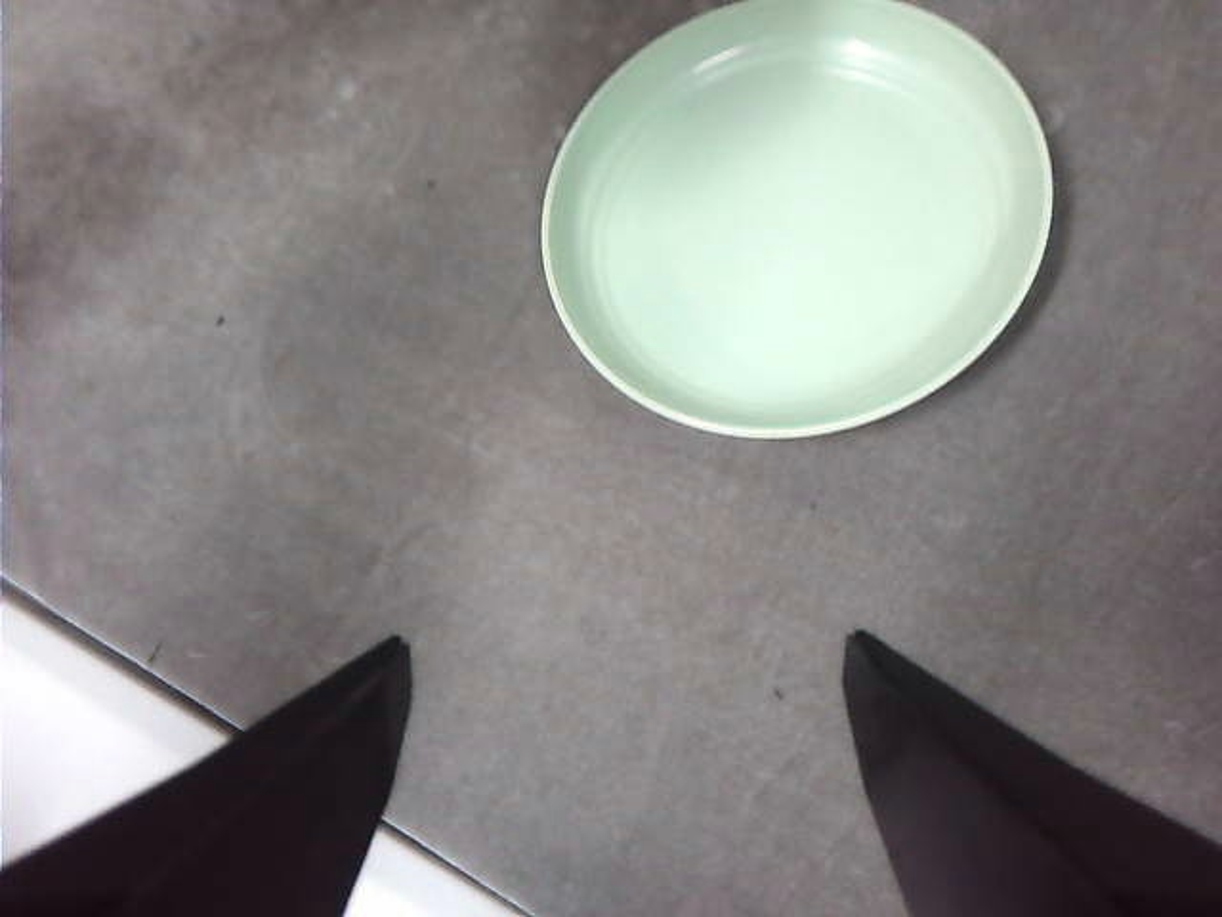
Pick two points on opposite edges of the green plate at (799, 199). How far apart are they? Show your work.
Physical span ≈ 20.0 cm
Edge pixels: (543, 218), (1049, 218)
Span in the image = 1049 − 543 = 506 px
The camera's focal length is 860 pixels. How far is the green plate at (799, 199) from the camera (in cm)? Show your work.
Distance from the camera = focal length × physical span ÷ span in the image = 860 × 20.0 ÷ 506 = 34.0 cm
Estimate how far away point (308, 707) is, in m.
0.099
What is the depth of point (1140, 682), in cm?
29.2
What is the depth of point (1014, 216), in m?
0.335
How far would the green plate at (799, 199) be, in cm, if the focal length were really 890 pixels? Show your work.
Distance from the camera = focal length × physical span ÷ span in the image = 890 × 20.0 ÷ 506 = 35.2 cm
